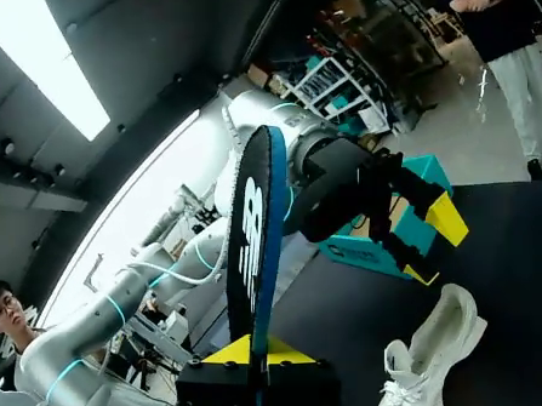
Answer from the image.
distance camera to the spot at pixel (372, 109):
10.6ft
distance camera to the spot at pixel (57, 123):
7.7ft
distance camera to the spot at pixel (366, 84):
9.7ft
